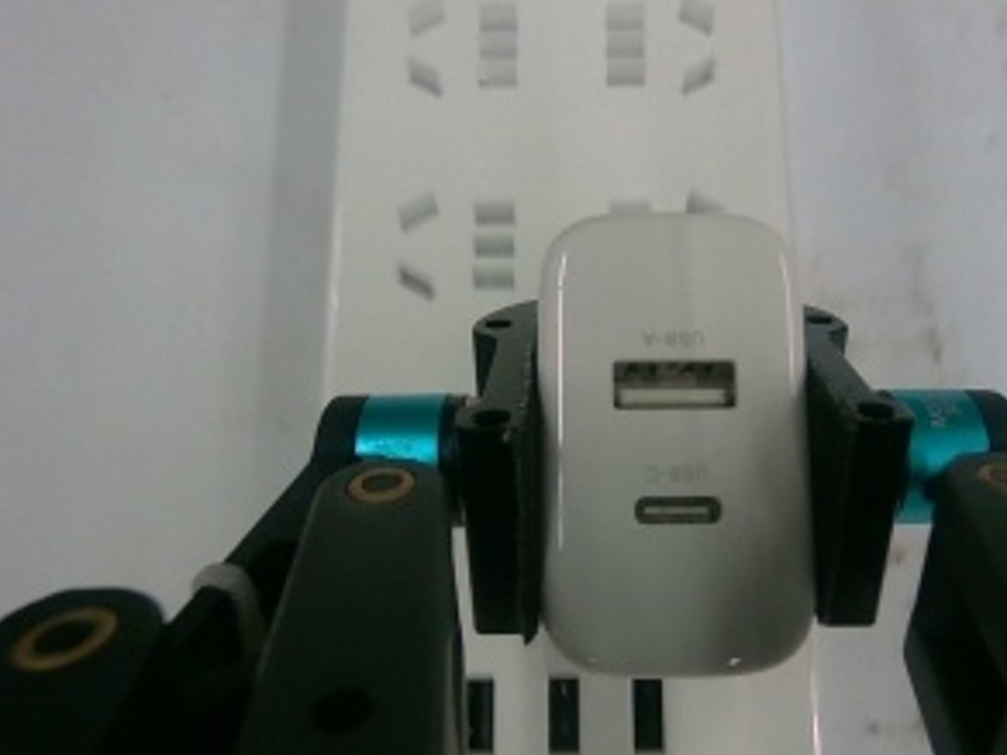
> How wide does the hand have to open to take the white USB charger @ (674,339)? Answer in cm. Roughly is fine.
About 3 cm, judging by the image.
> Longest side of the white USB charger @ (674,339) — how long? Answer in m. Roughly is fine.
Roughly 0.06 m at its longest.
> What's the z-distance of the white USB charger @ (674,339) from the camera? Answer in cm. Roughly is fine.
The depth is 10 cm.
